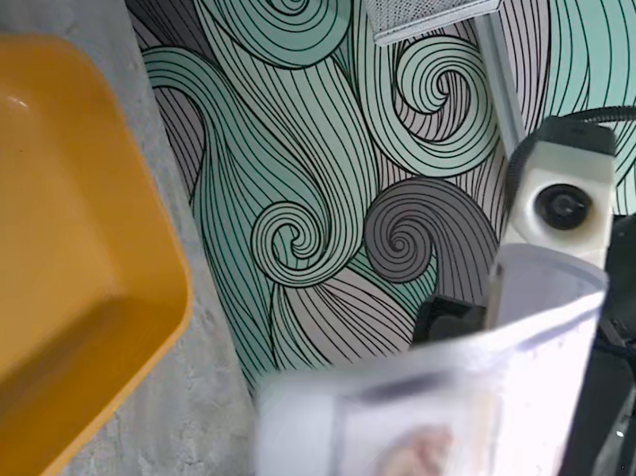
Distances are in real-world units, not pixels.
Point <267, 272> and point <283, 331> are eight centimetres apart.
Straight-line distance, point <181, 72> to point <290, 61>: fifteen centimetres.
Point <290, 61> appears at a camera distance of seventy-one centimetres.
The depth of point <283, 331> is eighty centimetres.
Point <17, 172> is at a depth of fifty centimetres.
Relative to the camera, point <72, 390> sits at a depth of forty-seven centimetres.
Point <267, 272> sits seventy-nine centimetres from the camera.
